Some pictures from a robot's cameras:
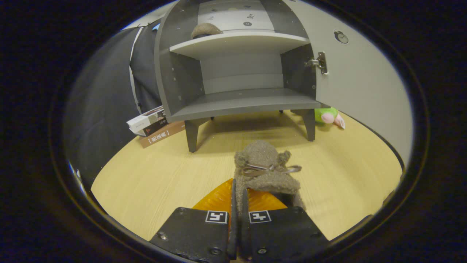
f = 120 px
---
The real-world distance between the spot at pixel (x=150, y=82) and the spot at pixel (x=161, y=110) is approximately 46.0 cm.
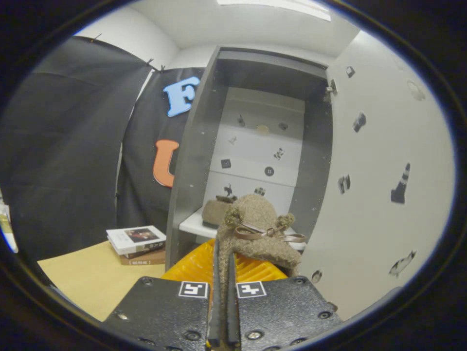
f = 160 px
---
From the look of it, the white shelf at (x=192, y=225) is 38.9 cm from the camera.
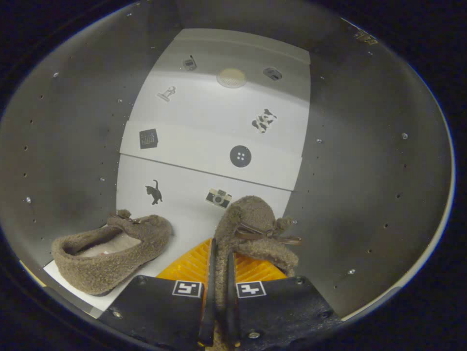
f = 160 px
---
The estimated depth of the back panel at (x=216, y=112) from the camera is 26.7 cm.
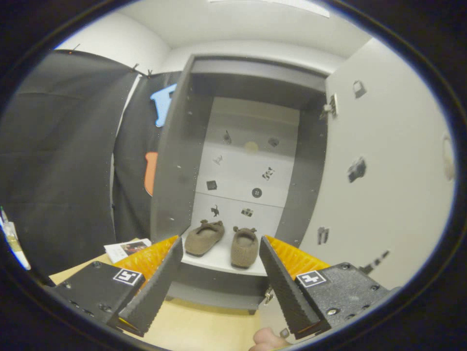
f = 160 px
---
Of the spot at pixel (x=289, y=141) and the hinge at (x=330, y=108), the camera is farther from the spot at pixel (x=289, y=141).
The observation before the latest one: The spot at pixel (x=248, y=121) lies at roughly 27.5 cm from the camera.
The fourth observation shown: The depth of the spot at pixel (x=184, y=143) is 40.4 cm.
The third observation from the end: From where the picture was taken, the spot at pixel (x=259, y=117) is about 61.8 cm away.
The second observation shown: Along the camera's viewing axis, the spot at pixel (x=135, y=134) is 81.3 cm out.
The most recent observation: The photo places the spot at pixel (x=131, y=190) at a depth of 81.4 cm.
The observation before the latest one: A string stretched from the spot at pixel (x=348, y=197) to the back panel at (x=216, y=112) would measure 26.3 cm.
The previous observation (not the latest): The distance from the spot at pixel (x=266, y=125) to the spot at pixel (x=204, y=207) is 21.2 cm.
